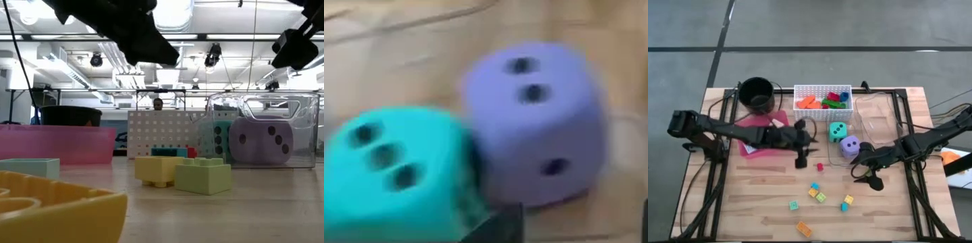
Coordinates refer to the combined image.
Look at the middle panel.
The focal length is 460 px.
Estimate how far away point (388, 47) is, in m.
0.457
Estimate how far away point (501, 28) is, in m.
0.459
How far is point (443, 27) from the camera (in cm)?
47.0
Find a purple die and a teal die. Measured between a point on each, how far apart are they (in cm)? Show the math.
Purple die: pixel (539, 123), depth ≈ 26.2 cm
Teal die: pixel (394, 175), depth ≈ 24.4 cm
Offset in the image plane ≈ 8.2 cm
Depth offset = 26.2 - 24.4 = 1.8 cm
Straight-line distance = √(offset in the image plane² + depth offset²) = √(8.2² + 1.8²) = 8.4 cm
